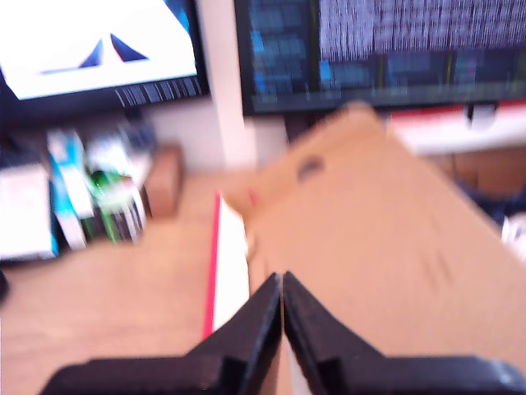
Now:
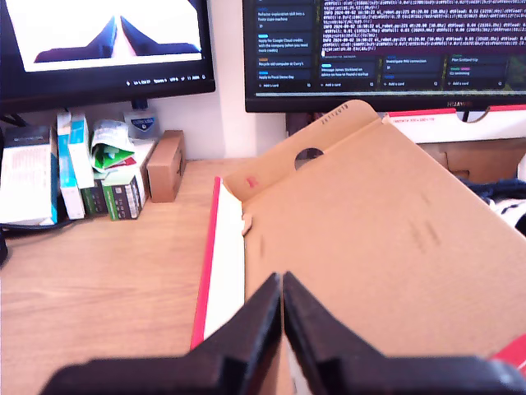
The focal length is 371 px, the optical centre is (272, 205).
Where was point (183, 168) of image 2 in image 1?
[182, 183]
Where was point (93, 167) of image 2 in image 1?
[90, 193]
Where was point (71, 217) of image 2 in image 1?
[72, 248]
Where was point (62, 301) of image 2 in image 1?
[66, 342]
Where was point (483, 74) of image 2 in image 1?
[490, 73]
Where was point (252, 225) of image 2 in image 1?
[256, 249]
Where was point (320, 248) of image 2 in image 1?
[326, 279]
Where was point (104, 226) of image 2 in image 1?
[106, 254]
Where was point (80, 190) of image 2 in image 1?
[78, 218]
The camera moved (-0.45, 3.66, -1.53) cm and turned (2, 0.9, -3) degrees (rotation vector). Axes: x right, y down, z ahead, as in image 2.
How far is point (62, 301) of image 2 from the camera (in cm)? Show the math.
In image 1: (66, 342)
Lens distortion: small
Corrected for the turn = (66, 342) rotated by (-2, -0.9, 3) degrees = (48, 347)
Disparity in y = 347 - 301 = 46 px
Pixels from centre = 347 - 205 = 142 px
Depth = (focal length * move down - pixels from centre * move ahead) / disparity = (371 * 3.66 - 142 * (-1.53)) / 46 = (1357.86 - (-217.26)) / 46 = 1575.12 / 46 = 34.2 cm
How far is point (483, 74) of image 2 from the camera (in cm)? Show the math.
In image 1: (490, 73)
Lens distortion: small
Corrected for the turn = (490, 73) rotated by (-2, -0.9, 3) degrees = (486, 100)
Disparity in y = 100 - 74 = 26 px
Pixels from centre = 100 - 205 = -105 px
Depth = (focal length * move down - pixels from centre * move ahead) / disparity = (371 * 3.66 - (-105) * (-1.53)) / 26 = (1357.86 - 160.65) / 26 = 1197.21 / 26 = 46.0 cm
